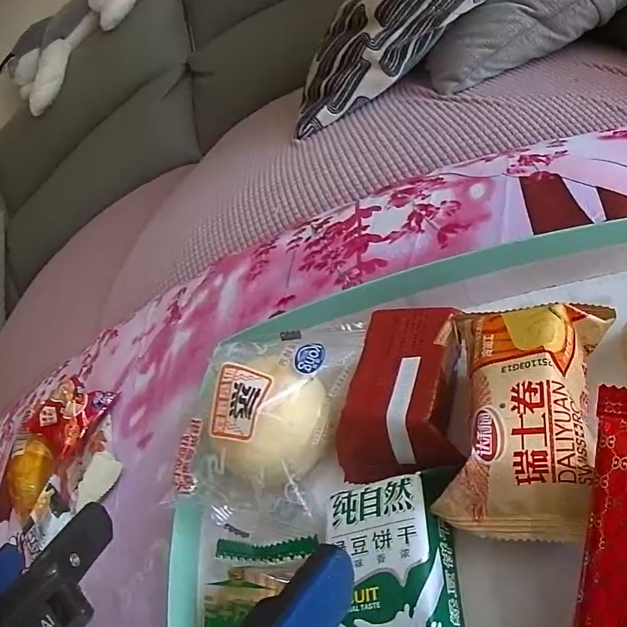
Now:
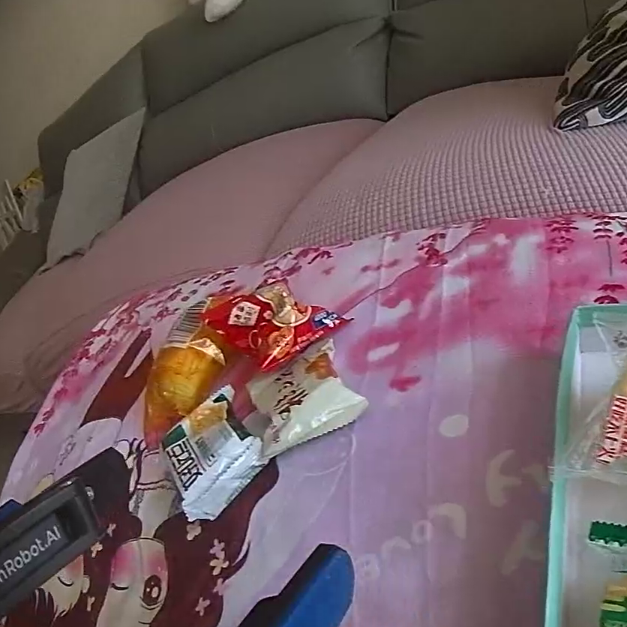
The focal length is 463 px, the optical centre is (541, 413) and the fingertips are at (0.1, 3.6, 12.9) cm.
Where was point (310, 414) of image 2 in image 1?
[85, 487]
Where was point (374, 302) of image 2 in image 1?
[135, 372]
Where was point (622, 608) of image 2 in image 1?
[216, 616]
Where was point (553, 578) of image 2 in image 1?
[175, 596]
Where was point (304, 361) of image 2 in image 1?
[89, 441]
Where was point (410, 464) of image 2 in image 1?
[139, 512]
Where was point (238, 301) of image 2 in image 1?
[42, 407]
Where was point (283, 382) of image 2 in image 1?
[78, 463]
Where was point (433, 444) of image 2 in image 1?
[152, 491]
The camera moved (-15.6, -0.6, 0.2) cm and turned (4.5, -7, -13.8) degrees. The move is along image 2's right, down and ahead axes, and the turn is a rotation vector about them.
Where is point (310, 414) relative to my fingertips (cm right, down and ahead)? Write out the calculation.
Match in image 1: (85, 487)
Lens distortion: too large to triangulate
Estimated depth ≈ 21.9 cm
Right of the camera ≈ -12.0 cm
Down from the camera ≈ 0.1 cm
From the fingertips = (right, down, depth) − fingertips = (-12.0, 0.1, 21.9) − (0.1, 3.6, 12.9) = (-12.1, -3.5, 9.0) cm
Between the fingers? no
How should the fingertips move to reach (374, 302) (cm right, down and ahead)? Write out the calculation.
Match in image 1: (135, 372)
Lens distortion: too large to triangulate
Estimated depth ≈ 29.6 cm
Right of the camera ≈ -11.4 cm
Down from the camera ≈ -7.6 cm
From the fingertips = (right, down, depth) − fingertips = (-11.4, -7.6, 29.6) − (0.1, 3.6, 12.9) = (-11.5, -11.2, 16.7) cm
Between the fingers? no
